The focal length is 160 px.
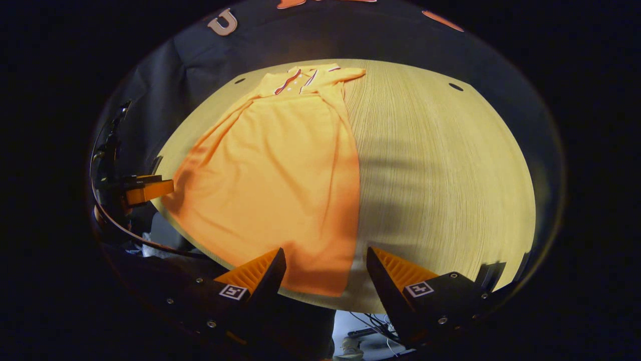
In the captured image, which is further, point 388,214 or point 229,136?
point 229,136

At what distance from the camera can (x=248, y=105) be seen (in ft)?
0.968

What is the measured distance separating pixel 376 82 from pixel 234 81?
0.622 meters

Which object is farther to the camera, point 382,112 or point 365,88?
point 365,88

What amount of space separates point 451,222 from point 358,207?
0.395 ft

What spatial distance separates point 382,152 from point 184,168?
0.353m

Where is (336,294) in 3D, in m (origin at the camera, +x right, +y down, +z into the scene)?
(0.016, 0.125, 0.127)

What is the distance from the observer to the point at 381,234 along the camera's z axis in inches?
5.90

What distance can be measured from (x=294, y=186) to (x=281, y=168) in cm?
3.5

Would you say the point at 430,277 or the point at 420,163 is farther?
the point at 420,163

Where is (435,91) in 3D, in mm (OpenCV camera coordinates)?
(295, -273, 265)

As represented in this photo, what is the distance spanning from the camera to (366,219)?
16.0cm

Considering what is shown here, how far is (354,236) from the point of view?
15.3 cm

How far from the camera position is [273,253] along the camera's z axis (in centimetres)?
13.1

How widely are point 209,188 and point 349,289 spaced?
23.8 centimetres

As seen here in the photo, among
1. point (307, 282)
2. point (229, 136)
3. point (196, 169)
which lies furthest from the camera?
point (229, 136)

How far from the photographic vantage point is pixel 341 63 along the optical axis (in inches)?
15.86

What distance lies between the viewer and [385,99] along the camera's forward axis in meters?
0.255

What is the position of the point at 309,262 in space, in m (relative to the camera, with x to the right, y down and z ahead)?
(-0.012, 0.089, 0.145)

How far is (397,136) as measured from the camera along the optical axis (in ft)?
0.675

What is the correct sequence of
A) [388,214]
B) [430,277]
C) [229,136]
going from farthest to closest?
[229,136], [388,214], [430,277]

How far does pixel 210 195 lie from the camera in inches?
7.70

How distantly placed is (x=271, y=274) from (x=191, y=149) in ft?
1.185
